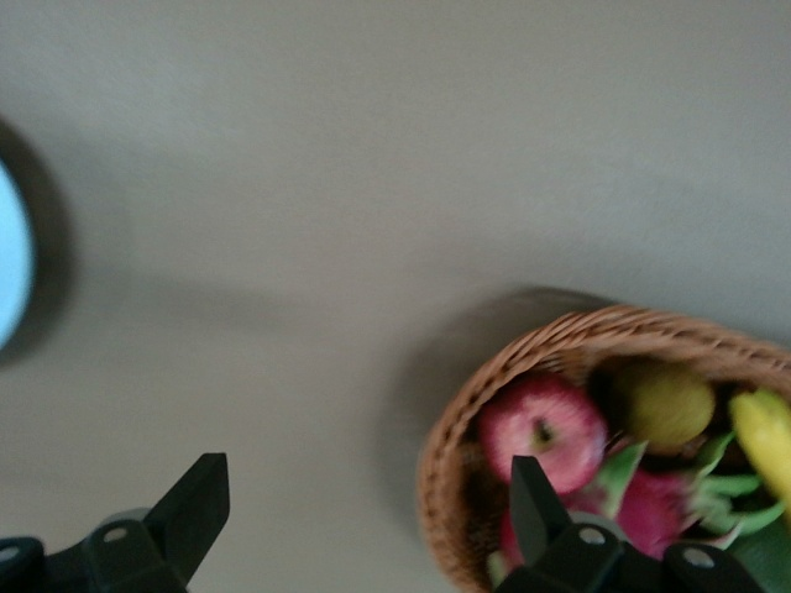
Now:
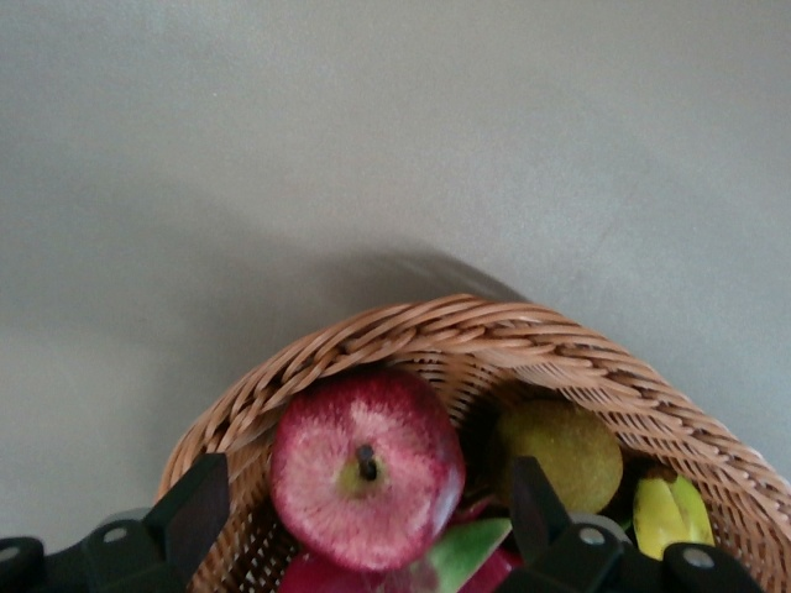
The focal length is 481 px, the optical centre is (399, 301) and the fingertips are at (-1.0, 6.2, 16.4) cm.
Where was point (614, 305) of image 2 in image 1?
[669, 282]
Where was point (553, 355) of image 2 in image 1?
[634, 334]
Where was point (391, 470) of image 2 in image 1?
[558, 431]
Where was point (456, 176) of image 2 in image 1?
[531, 235]
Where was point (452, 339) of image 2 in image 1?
[569, 343]
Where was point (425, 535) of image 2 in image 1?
[591, 464]
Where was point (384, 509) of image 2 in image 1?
[561, 455]
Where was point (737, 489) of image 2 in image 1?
out of view
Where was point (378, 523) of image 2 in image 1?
[560, 463]
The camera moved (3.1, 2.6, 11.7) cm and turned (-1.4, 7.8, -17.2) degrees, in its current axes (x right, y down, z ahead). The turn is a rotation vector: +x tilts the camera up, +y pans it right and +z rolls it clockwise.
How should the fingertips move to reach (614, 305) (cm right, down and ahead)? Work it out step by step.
In image 1: (669, 282)
Lens distortion: small
Corrected for the turn = (669, 282) rotated by (1.4, -7.8, 17.2) degrees = (585, 338)
Parallax in y = 338 − 305 = 33 px
Pixels from centre = 338 − 301 = 37 px
Depth = (focal length × move down − pixels from centre × move ahead) ÷ parallax = (481 × 2.6 − 37 × 11.7) ÷ 33 = (1250.6 − 432.9) ÷ 33 = 817.7 ÷ 33 = 24.8 cm
Right of the camera = (x − centre x) × depth ÷ focal length = (614 − 399) × 24.8 ÷ 481 = 11.1 cm
Down from the camera = (y − centre y) × depth ÷ focal length = (305 − 301) × 24.8 ÷ 481 = 0.2 cm
From the fingertips = (right, down, depth) − fingertips = (11.1, 0.2, 24.8) − (-1.0, 6.2, 16.4) = (12.1, -6.0, 8.4) cm
Between the fingers? no
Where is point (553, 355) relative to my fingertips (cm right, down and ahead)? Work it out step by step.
In image 1: (634, 334)
Lens distortion: small
Corrected for the turn = (634, 334) rotated by (1.4, -7.8, 17.2) degrees = (541, 376)
Parallax in y = 376 − 355 = 21 px
Pixels from centre = 376 − 301 = 75 px
Depth = (focal length × move down − pixels from centre × move ahead) ÷ parallax = (481 × 2.6 − 75 × 11.7) ÷ 21 = (1250.6 − 877.5) ÷ 21 = 373.1 ÷ 21 = 17.8 cm
Right of the camera = (x − centre x) × depth ÷ focal length = (553 − 399) × 17.8 ÷ 481 = 5.7 cm
Down from the camera = (y − centre y) × depth ÷ focal length = (355 − 301) × 17.8 ÷ 481 = 2.0 cm
From the fingertips = (right, down, depth) − fingertips = (5.7, 2.0, 17.8) − (-1.0, 6.2, 16.4) = (6.7, -4.2, 1.4) cm
Between the fingers? no
